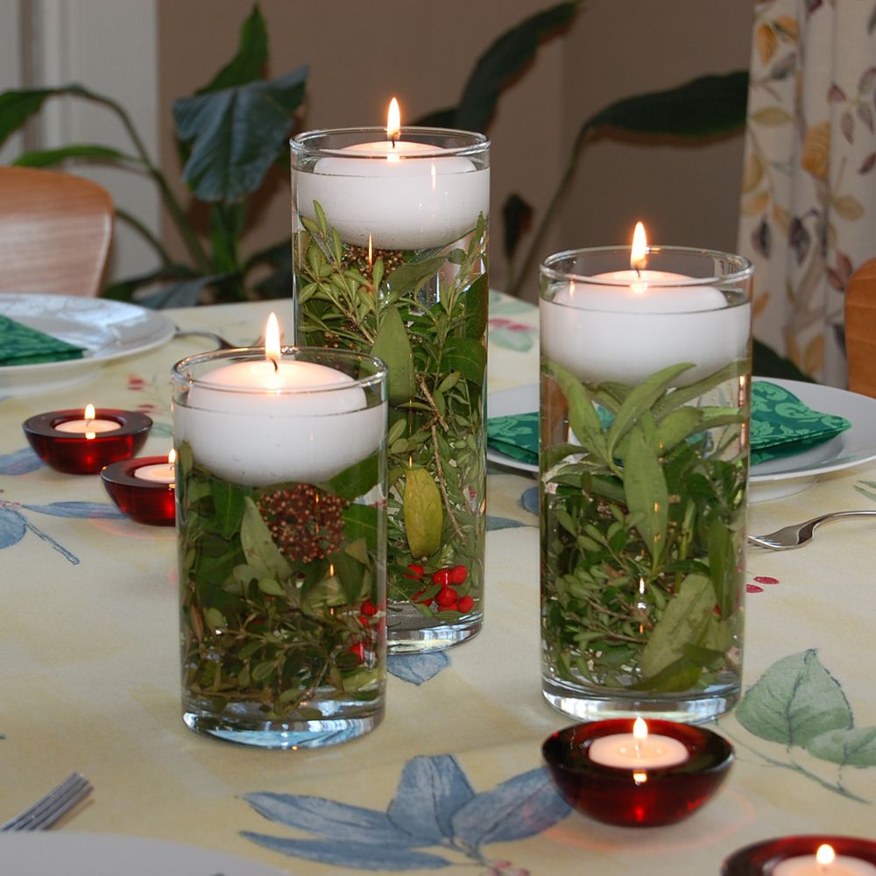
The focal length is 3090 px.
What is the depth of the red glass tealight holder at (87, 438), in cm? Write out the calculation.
Edge pixels: (22, 427), (152, 427)
Real size ≈ 7.1 cm
Size in pixels = 152 - 22 = 130 px
Distance = focal length × real size / size in pixels = 3090 × 7.1 / 130 = 168.8 cm
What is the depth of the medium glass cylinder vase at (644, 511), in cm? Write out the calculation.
Edge pixels: (644, 248), (644, 715)
Real size ≈ 19.3 cm
Size in pixels = 715 - 248 = 467 px
Distance = focal length × real size / size in pixels = 3090 × 19.3 / 467 = 127.7 cm
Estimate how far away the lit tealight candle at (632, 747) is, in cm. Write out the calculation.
Edge pixels: (588, 752), (688, 752)
Real size ≈ 4.0 cm
Size in pixels = 688 - 588 = 100 px
Distance = focal length × real size / size in pixels = 3090 × 4.0 / 100 = 123.6 cm
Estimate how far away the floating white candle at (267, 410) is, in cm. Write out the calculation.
Edge pixels: (174, 401), (386, 399)
Real size ≈ 8.6 cm
Size in pixels = √((386 - 174)² + (401 - 399)²) = 212 px
Distance = focal length × real size / size in pixels = 3090 × 8.6 / 212 = 125.3 cm
